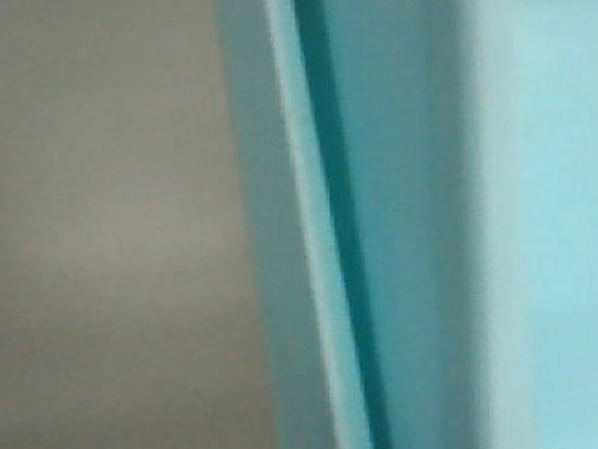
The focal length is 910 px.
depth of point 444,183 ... 81 mm
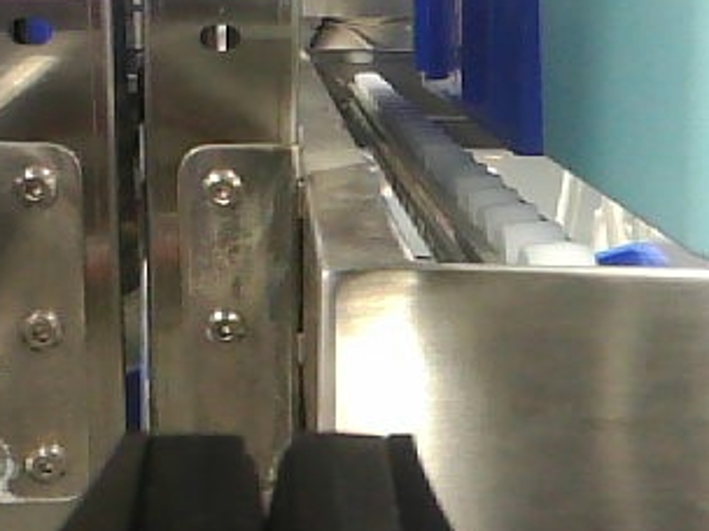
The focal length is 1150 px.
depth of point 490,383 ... 257 mm
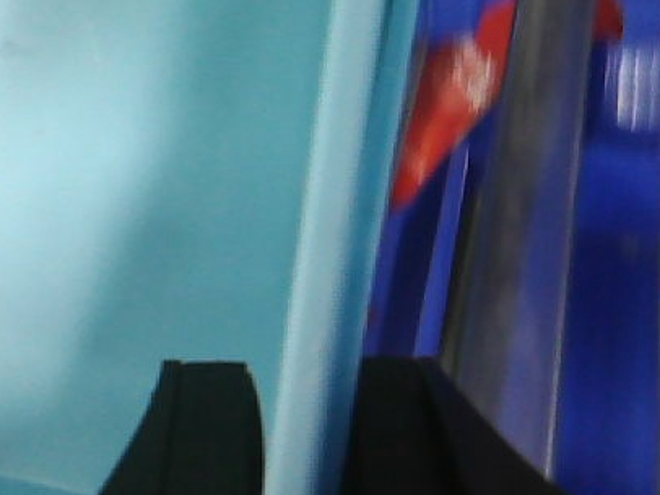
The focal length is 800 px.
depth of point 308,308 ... 106 mm
